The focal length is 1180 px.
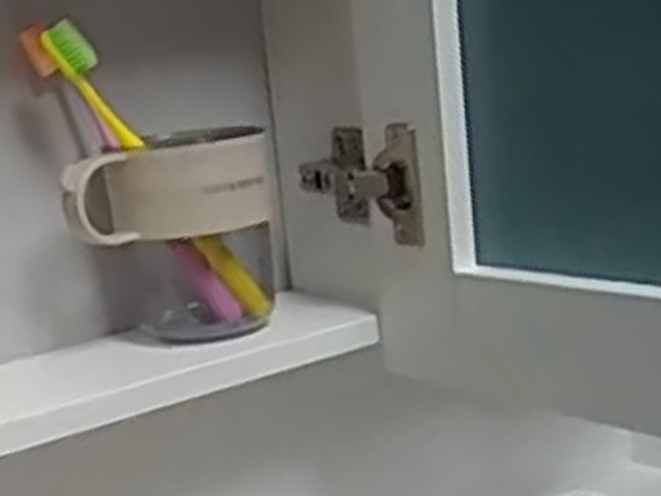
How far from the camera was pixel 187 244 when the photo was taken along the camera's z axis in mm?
592

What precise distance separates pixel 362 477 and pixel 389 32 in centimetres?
26.9

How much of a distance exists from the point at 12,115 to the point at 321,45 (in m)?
0.163

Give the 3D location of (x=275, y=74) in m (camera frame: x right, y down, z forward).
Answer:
(-0.032, -0.097, 0.669)

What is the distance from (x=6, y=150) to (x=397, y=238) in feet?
0.659

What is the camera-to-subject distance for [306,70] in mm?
640

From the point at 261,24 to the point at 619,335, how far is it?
0.289 m

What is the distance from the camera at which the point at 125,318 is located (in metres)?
0.615

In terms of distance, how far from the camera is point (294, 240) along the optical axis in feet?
2.253

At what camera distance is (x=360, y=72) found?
59.4 cm

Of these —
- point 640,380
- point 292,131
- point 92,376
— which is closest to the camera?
point 640,380

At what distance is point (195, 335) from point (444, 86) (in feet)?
0.590

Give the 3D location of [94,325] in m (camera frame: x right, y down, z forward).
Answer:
(-0.125, 0.041, 0.616)

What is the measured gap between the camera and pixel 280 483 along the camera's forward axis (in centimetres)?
68.5

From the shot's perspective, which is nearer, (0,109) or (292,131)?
(0,109)

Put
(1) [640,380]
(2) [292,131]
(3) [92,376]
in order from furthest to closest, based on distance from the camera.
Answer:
(2) [292,131], (3) [92,376], (1) [640,380]

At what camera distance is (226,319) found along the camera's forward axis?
23.51 inches

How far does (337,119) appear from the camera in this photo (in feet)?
2.064

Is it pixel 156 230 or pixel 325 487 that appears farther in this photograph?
pixel 325 487

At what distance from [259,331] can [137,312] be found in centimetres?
6.6

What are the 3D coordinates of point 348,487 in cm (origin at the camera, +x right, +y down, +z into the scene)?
(1.1, 14.1, 69.0)

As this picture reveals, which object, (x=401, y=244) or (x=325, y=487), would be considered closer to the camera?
(x=401, y=244)

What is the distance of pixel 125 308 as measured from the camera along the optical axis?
61.3 cm
